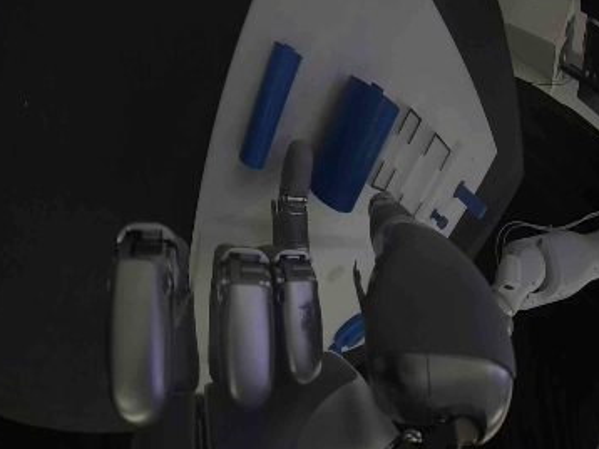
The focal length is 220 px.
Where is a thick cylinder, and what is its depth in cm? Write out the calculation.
Position in the image: (352, 143)
Endpoints: (324, 132), (377, 157)
Span in pixels = sqrt((377 - 324)^2 + (157 - 132)^2) = 59 px
Actual span ≈ 3.3 cm
Depth = focal length * actual span / span in pixels = 220 * 3.3 / 59 = 12.3 cm
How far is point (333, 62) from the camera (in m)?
0.12
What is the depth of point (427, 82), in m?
0.16
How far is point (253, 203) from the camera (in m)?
0.14
